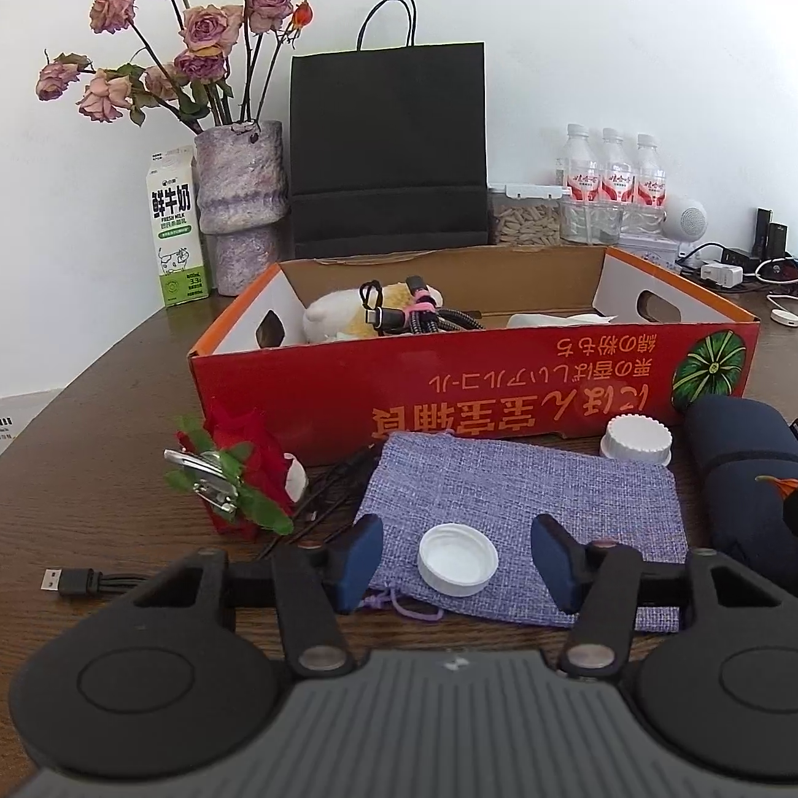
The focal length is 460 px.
Estimate the distance between the camera and the cardboard box seen at (674, 342). Report lengths in centimetres. Roughly 23.4 centimetres.
Estimate how far from the lens the white bottle cap seen at (456, 558) is. Report lengths in centimetres. Roughly 16.8 centimetres.
How wide is the white bottle cap seen at (456, 558) from the gripper's point of view in centimetres? Roughly 3.0 centimetres.
between the plush toy seen at (333, 317) and the milk carton seen at (177, 245) which is further from camera The milk carton.
